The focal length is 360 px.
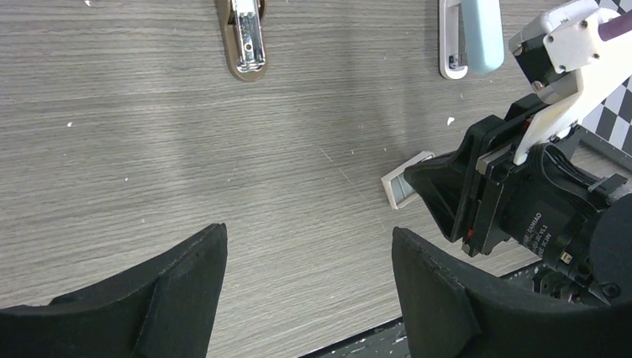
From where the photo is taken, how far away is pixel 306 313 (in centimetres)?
31.4

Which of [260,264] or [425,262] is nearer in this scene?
[425,262]

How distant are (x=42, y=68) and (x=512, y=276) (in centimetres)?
49.8

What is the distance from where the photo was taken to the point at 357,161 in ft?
1.04

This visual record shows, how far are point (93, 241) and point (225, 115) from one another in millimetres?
121

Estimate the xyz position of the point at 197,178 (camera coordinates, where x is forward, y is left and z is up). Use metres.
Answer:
(0.257, 0.084, 0.000)

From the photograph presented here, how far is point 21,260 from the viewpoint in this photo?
0.709 feet

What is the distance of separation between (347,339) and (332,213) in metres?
0.13

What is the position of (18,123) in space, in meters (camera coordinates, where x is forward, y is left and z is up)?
(0.207, 0.172, 0.032)

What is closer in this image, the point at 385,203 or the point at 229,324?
the point at 229,324

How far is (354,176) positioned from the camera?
0.32 m

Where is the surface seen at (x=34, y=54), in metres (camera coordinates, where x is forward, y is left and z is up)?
(0.207, 0.161, 0.072)

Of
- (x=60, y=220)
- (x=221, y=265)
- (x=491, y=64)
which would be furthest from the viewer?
(x=491, y=64)

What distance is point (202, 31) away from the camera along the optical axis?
0.25 metres

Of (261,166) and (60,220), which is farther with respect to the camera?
(261,166)

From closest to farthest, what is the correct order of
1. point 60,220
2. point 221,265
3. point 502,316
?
point 502,316, point 221,265, point 60,220

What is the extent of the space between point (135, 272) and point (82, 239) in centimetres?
17.4

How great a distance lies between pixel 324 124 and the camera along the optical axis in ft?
0.97

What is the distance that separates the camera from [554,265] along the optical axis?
0.20 meters

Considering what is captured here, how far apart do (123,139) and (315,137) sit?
0.456ft

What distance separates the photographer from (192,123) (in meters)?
0.25

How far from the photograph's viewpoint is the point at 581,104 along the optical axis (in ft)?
0.56

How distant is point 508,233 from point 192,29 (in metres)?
0.24
